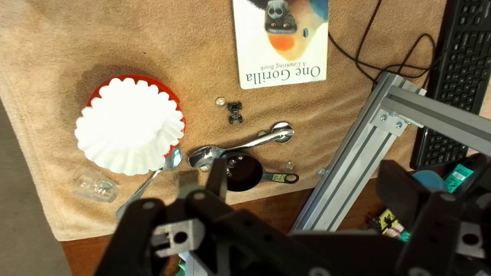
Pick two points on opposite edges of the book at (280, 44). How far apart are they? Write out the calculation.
True size ≈ 16.0 cm
Endpoints: (236, 44), (327, 44)
Size in pixels = 327 - 236 = 91 px
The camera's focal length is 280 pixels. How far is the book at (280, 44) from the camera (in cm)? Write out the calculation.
Distance from the camera = focal length * true size / size in pixels = 280 * 16.0 / 91 = 49.2 cm
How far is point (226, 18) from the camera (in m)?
0.456
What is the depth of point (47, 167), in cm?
49.2
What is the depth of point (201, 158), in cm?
52.7
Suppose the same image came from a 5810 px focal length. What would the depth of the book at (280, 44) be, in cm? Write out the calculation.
Distance from the camera = focal length * true size / size in pixels = 5810 * 16.0 / 91 = 1021.5 cm
